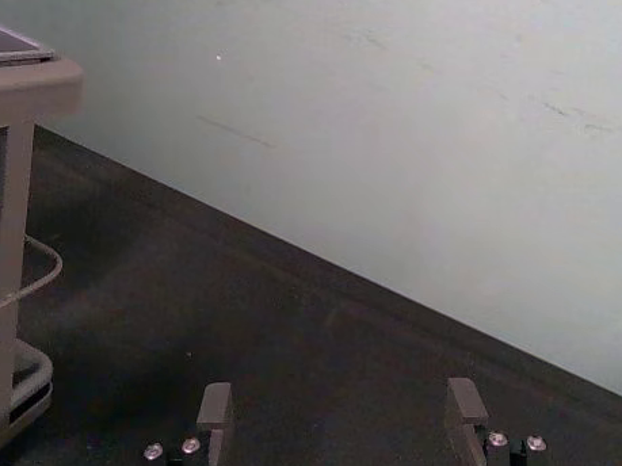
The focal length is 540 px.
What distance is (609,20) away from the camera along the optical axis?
0.56 meters

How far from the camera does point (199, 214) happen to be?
42.7 cm

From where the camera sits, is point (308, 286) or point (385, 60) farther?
point (385, 60)

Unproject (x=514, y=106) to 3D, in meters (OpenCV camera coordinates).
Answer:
(0.240, -0.150, 0.626)

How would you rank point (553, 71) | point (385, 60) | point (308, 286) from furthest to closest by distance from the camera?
point (385, 60) → point (553, 71) → point (308, 286)

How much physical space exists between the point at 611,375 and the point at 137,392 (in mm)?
681

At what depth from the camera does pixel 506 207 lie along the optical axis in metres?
0.68

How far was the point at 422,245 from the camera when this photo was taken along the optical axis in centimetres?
73.5

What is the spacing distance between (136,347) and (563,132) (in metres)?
0.54

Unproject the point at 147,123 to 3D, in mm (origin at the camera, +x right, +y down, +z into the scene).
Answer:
(-244, -163, 781)

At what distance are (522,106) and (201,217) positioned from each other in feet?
1.36

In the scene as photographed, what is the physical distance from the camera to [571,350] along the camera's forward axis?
73.4 cm

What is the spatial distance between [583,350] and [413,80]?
1.403ft

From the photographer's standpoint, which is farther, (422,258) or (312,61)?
(422,258)

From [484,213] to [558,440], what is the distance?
396mm

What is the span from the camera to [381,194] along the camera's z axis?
28.36 inches

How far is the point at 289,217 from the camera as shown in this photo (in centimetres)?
77.6

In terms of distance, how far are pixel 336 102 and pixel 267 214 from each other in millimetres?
200

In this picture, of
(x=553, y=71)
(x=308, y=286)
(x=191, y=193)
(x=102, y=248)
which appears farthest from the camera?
(x=191, y=193)

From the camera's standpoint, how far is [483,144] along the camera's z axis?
25.79 inches

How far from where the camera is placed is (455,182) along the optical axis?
68.4 cm

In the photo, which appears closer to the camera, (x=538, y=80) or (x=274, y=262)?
(x=274, y=262)

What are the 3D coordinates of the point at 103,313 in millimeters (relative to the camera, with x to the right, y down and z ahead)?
(-122, 47, 315)
